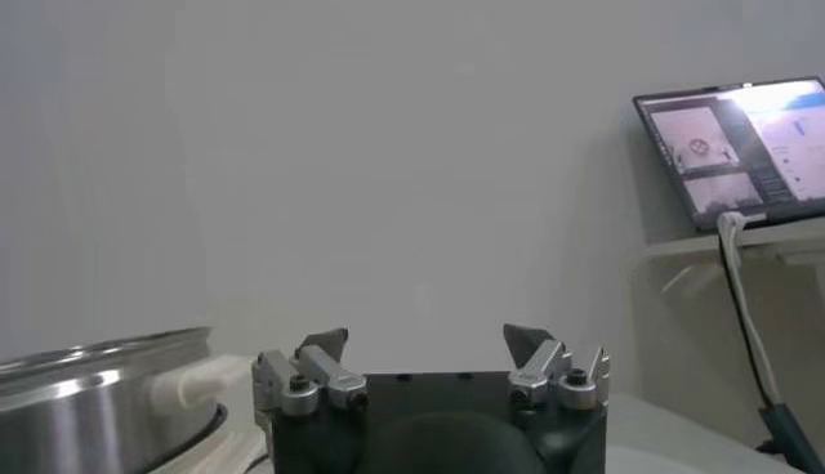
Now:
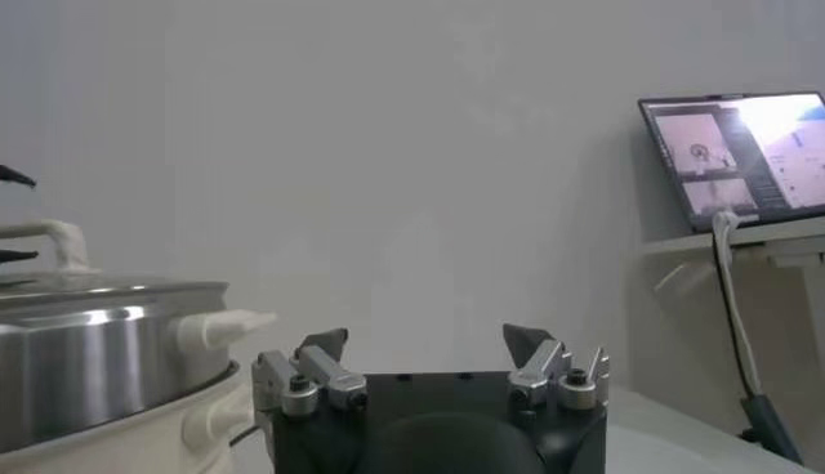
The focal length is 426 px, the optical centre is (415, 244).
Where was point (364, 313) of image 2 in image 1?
[364, 335]
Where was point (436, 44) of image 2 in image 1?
[421, 53]
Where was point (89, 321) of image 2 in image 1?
[58, 394]
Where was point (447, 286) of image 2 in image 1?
[448, 302]
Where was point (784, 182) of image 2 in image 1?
[789, 173]
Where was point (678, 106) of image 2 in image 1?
[675, 100]
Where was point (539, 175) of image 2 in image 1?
[535, 182]
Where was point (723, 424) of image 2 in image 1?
[737, 432]
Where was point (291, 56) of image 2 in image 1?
[274, 75]
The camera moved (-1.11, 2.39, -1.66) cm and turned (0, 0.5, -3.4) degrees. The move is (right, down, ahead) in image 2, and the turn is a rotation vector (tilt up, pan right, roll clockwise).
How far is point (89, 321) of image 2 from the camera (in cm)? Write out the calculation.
Match in image 1: (58, 394)
Lens distortion: small
Without the rotation = (58, 394) rotated by (0, -0.5, 3.4) degrees = (43, 373)
Parallax in y = 373 - 321 = 52 px
Pixels from centre = 373 - 244 = 129 px
Depth = (focal length × move down - pixels from centre × move ahead) / parallax = (426 × 2.39 - 129 × (-1.66)) / 52 = (1018.14 - (-214.14)) / 52 = 1232.28 / 52 = 23.7 cm
